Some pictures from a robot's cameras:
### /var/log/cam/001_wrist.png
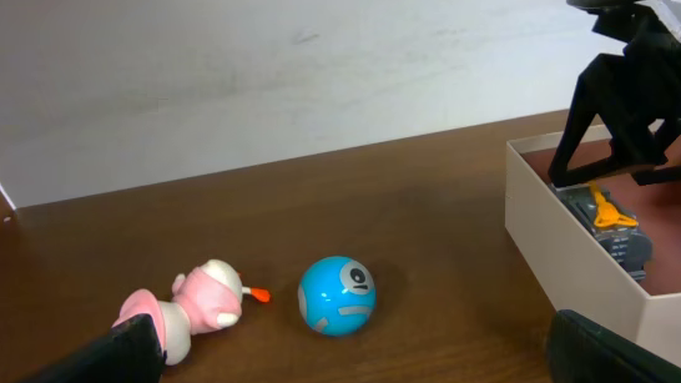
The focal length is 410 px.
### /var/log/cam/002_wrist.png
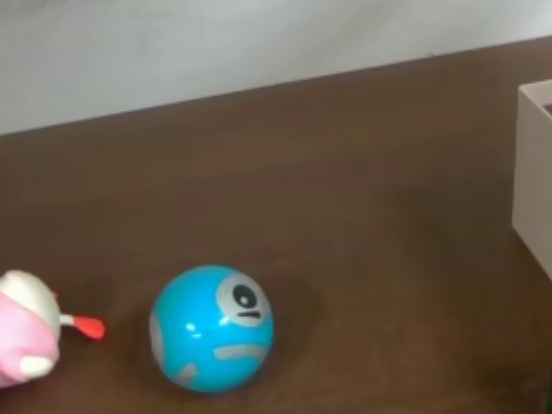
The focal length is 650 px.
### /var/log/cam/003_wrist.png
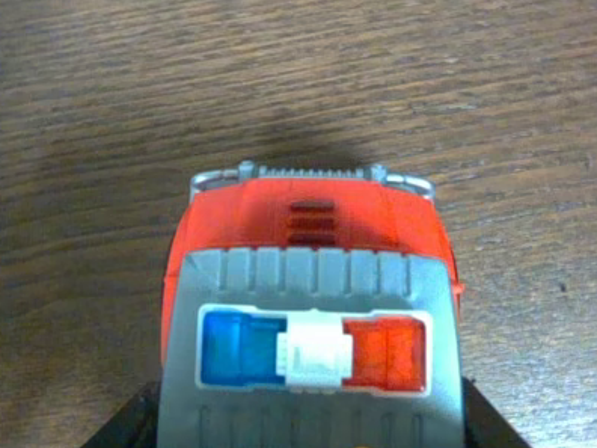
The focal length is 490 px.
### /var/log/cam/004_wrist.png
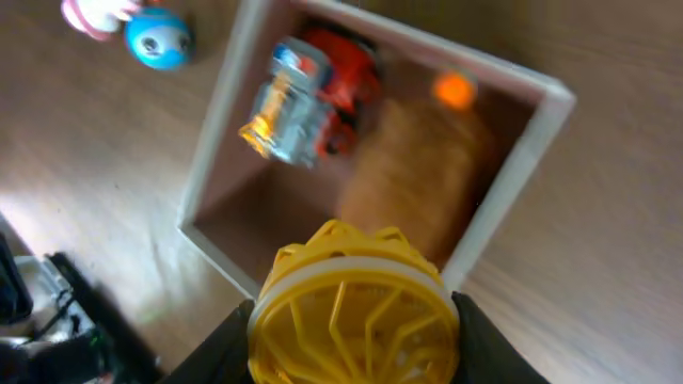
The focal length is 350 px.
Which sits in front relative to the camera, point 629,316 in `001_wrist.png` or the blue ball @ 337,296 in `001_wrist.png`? Point 629,316 in `001_wrist.png`
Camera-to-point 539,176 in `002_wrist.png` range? 343 mm
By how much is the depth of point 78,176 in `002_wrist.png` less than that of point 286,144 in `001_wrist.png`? 97 mm
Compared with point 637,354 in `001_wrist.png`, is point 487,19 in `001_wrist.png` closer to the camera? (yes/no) No
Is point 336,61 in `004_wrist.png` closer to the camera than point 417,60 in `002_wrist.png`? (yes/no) Yes
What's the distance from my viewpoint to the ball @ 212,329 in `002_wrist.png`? 290 mm
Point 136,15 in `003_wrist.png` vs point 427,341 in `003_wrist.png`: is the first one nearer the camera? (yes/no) No
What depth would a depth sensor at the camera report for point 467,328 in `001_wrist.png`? 299 mm
